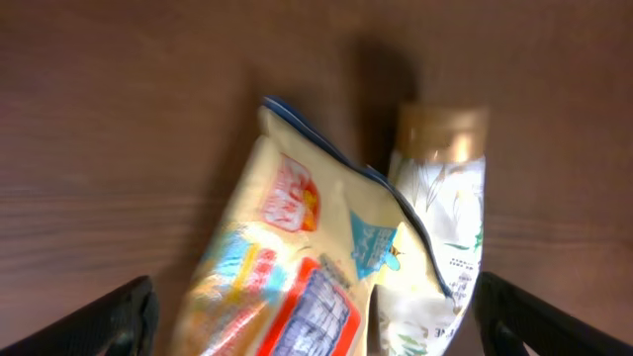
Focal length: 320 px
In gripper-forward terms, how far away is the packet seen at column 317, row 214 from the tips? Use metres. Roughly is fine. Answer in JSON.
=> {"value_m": 0.06}
